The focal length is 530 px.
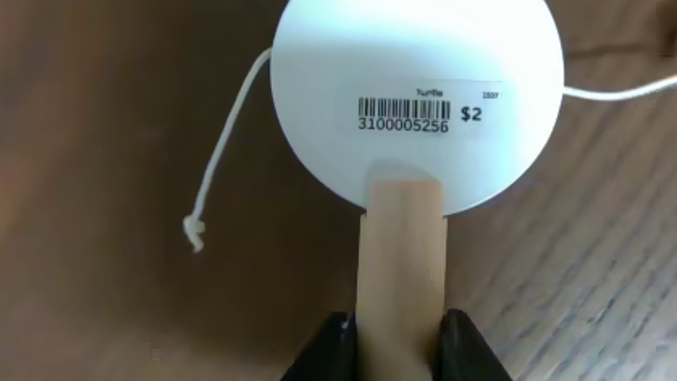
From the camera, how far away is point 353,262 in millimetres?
113

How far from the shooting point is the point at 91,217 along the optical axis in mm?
123

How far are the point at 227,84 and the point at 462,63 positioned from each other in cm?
5.2

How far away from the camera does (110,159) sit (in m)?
0.121

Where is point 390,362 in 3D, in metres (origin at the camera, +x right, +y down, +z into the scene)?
(0.009, 0.027, 0.085)

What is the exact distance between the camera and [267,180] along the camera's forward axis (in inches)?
4.52

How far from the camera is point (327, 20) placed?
9.4 centimetres

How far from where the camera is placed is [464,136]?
91mm

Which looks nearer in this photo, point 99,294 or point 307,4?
point 307,4

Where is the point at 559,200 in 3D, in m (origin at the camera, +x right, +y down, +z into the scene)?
(0.046, 0.002, 0.104)

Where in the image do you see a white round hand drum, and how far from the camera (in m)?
(414, 66), 0.091 m

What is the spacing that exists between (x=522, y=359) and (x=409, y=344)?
38 millimetres

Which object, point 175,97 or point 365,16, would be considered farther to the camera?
point 175,97

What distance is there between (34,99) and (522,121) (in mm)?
106

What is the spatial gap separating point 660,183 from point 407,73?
5.7cm

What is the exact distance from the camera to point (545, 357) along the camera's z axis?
0.108 m

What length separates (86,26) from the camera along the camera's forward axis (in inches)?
4.69

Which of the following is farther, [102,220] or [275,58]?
[102,220]
